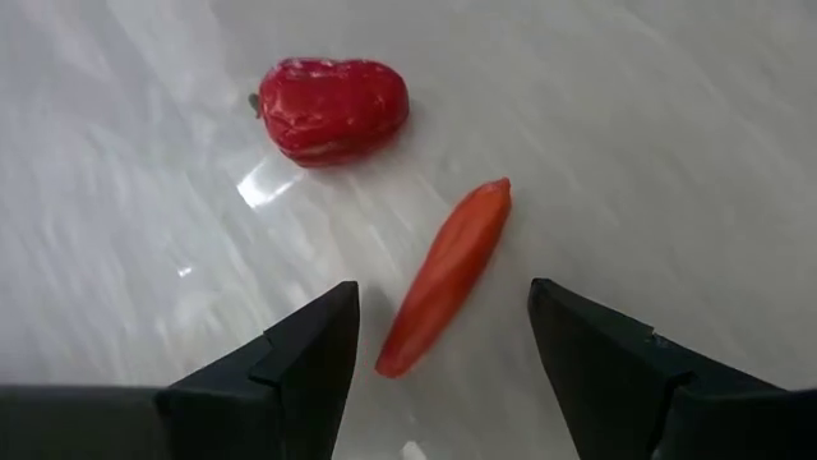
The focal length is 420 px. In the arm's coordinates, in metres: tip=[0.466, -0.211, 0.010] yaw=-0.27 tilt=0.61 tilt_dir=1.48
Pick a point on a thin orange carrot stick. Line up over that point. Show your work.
Thin orange carrot stick: at (446, 276)
Spot straight below the gripper: (450, 306)
Offset right in the image ≈ -0.001 m
Offset up in the image ≈ 0.007 m
Image right, in the arm's axes = (cos(yaw), sin(yaw)) = (cos(-0.27), sin(-0.27)) = (0.964, -0.267)
Image up, in the arm's axes = (-sin(yaw), cos(yaw)) = (0.267, 0.964)
Move = offset right · image right + offset up · image up = -0.001 · (0.964, -0.267) + 0.007 · (0.267, 0.964) = (0.001, 0.007) m
Goal = tip + move = (0.466, -0.211) + (0.001, 0.007) = (0.467, -0.204) m
Distance to move = √(0.001² + 0.007²) = 0.007 m
Lined up before moving (within 0.02 m)? 0.007 < 0.02, so yes
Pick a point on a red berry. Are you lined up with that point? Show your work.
Red berry: at (331, 109)
Spot straight below the gripper: (450, 306)
Offset right in the image ≈ -0.028 m
Offset up in the image ≈ 0.047 m
Image right, in the arm's axes = (cos(yaw), sin(yaw)) = (cos(-0.27), sin(-0.27)) = (0.964, -0.267)
Image up, in the arm's axes = (-sin(yaw), cos(yaw)) = (0.267, 0.964)
Move = offset right · image right + offset up · image up = -0.028 · (0.964, -0.267) + 0.047 · (0.267, 0.964) = (-0.014, 0.053) m
Goal = tip + move = (0.466, -0.211) + (-0.014, 0.053) = (0.452, -0.158) m
Distance to move = √((-0.014)² + 0.053²) = 0.055 m
Lined up (within 0.02 m)? 0.055 ≥ 0.02, so no
